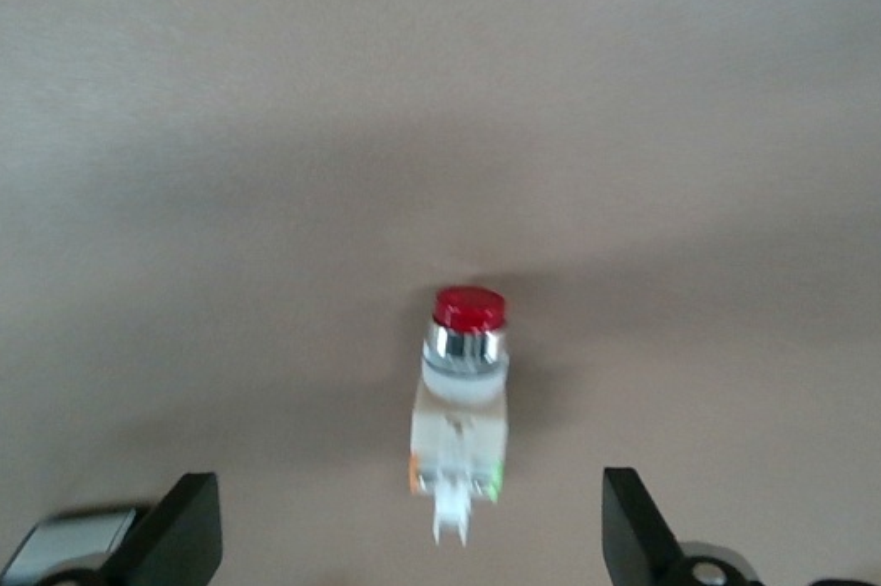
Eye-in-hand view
will need to grip the red button, how wide is it
24 mm
